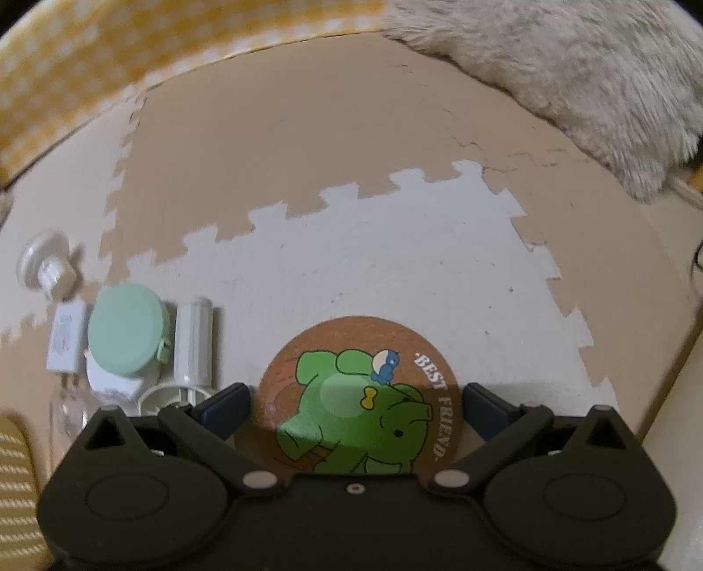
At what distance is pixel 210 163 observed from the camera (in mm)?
217

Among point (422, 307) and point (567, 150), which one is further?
point (567, 150)

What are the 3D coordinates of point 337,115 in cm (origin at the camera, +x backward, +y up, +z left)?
(-23.3, 15.3, 1.7)

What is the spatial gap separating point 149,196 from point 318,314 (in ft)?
0.57

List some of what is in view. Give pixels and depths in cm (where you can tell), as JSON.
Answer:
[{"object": "cork coaster", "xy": [360, 395], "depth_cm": 14.4}, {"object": "checked fabric", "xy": [88, 66]}]

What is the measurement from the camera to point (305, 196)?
0.654ft

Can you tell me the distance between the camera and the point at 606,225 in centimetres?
19.3

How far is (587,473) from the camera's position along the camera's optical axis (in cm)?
4.8

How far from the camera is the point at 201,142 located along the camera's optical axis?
0.23 m

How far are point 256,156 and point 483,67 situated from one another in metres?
0.23

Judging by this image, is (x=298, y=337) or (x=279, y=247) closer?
(x=298, y=337)

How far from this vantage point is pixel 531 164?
21.3 cm

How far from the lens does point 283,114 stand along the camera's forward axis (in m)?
0.24

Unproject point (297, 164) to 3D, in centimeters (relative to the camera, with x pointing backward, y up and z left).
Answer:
(-21.1, 9.8, 4.3)

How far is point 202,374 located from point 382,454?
0.306 feet

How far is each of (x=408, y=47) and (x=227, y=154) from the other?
25.4 centimetres

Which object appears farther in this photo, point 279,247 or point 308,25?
point 308,25

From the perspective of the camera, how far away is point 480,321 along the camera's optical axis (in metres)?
0.17
